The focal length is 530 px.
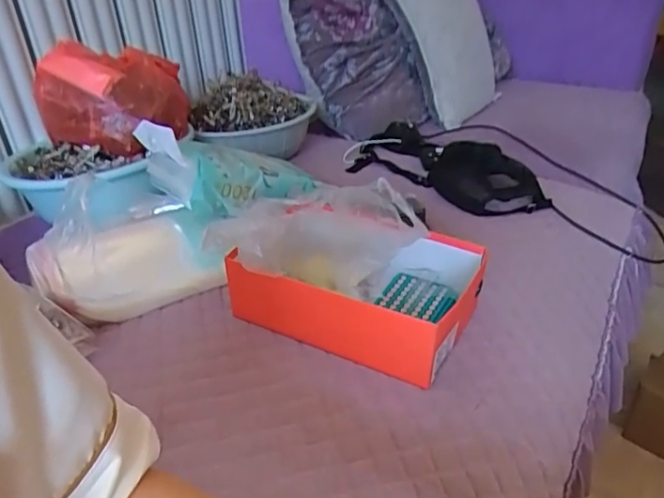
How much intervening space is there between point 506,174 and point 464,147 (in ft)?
0.332

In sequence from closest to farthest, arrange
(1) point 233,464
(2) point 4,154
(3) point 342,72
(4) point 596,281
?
1. (1) point 233,464
2. (4) point 596,281
3. (2) point 4,154
4. (3) point 342,72

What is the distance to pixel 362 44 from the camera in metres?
1.245

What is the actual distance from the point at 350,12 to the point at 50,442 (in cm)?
105.4

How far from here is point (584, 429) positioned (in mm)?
635

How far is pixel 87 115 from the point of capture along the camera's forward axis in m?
0.895

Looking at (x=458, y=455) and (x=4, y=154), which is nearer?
(x=458, y=455)

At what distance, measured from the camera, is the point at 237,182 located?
2.619 feet

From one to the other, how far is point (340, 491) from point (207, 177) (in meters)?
0.462

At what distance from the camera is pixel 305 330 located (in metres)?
0.679

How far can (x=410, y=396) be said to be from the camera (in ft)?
2.016

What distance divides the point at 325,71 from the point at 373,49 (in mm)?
174

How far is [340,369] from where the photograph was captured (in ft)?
2.141

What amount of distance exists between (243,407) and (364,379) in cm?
14.7

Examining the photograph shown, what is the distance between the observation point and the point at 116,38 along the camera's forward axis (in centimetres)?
114.0

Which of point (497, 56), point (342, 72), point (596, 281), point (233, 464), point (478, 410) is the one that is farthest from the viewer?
point (497, 56)

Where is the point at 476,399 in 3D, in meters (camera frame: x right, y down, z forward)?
(0.166, 0.173, 0.611)

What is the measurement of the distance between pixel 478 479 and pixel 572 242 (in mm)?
535

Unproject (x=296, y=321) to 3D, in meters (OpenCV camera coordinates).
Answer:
(-0.046, 0.093, 0.679)

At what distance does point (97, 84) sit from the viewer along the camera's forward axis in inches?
34.43

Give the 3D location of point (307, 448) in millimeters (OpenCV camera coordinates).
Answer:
(-26, 209, 553)

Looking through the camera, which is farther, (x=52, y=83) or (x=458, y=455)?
(x=52, y=83)

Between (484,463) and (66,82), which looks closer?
(484,463)
